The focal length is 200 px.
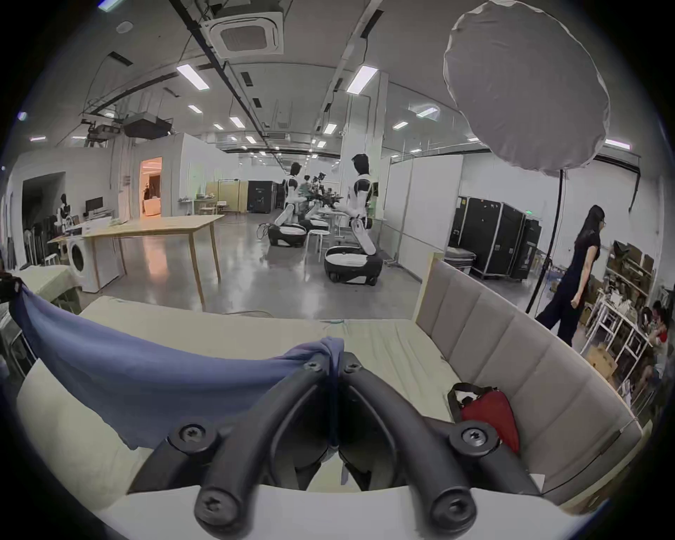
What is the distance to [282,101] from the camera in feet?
17.684

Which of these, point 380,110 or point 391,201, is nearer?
point 391,201

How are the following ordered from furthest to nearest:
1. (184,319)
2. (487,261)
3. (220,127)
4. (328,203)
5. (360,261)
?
(220,127) > (487,261) > (360,261) > (328,203) > (184,319)

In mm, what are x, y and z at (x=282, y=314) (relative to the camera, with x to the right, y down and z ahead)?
(-483, 388, 1688)

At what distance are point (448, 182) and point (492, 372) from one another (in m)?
2.311

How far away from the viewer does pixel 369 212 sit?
2.494m

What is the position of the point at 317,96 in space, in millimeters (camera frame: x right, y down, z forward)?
(-696, -5903, 5095)

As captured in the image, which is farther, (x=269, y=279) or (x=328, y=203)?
(x=269, y=279)

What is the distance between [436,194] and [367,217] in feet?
3.351

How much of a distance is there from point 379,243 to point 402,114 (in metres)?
5.396

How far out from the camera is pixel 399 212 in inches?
123.56

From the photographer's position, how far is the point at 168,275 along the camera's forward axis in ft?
6.782

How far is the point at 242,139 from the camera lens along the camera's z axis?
584.8cm

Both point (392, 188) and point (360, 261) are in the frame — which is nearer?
point (360, 261)

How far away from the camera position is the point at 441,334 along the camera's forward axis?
761 mm

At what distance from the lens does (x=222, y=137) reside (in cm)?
557.4

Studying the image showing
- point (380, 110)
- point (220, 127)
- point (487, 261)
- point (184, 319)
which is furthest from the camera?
point (220, 127)

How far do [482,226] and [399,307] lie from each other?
265.3cm

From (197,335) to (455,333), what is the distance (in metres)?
1.055

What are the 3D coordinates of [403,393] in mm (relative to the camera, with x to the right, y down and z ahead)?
(220, 410, 561)

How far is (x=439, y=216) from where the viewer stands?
7.459 ft

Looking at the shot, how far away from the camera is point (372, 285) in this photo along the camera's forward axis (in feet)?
8.052

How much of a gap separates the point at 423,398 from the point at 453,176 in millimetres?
2396
